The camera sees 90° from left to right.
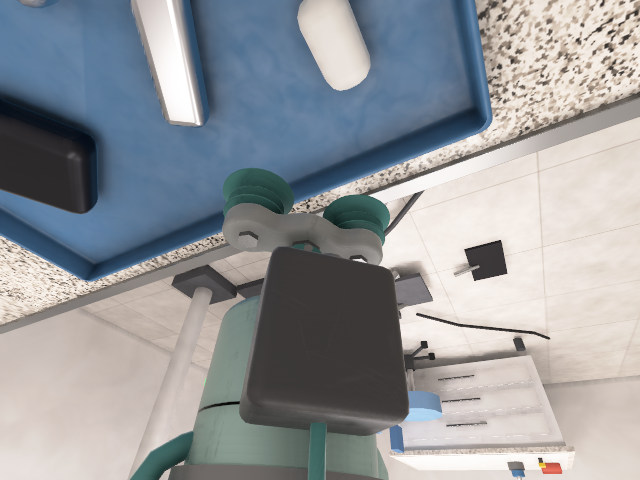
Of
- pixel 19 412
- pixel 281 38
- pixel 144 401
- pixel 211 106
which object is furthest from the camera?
pixel 144 401

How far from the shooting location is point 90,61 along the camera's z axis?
357 mm

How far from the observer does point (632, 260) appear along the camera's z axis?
191.6 centimetres

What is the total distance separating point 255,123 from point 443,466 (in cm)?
377.0

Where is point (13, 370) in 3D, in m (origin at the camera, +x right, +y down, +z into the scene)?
(-2.139, 0.911, 2.245)

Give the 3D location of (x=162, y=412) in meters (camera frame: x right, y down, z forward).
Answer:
(-0.840, 0.920, 1.715)

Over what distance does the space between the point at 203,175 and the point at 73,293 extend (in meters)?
0.561

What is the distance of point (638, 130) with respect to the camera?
51.68 inches

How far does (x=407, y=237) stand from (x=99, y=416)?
2.833 meters

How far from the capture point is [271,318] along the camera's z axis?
64 mm

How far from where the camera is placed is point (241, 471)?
65 millimetres

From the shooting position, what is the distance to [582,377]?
10.928 ft

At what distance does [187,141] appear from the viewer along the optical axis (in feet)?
1.403

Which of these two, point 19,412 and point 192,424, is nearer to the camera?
point 19,412

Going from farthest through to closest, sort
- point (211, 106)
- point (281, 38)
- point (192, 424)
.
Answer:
point (192, 424), point (211, 106), point (281, 38)

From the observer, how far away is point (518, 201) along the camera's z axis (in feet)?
5.323

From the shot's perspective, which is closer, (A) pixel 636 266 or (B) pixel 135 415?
(A) pixel 636 266

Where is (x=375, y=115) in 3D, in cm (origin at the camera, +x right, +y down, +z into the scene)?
(6.7, -15.0, 38.8)

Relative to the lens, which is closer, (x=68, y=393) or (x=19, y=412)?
(x=19, y=412)

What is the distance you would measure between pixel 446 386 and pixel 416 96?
3.171 metres

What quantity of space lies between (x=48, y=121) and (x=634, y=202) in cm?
223.5

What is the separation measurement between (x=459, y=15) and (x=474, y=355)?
3.326m

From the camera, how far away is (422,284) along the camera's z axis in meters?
2.022
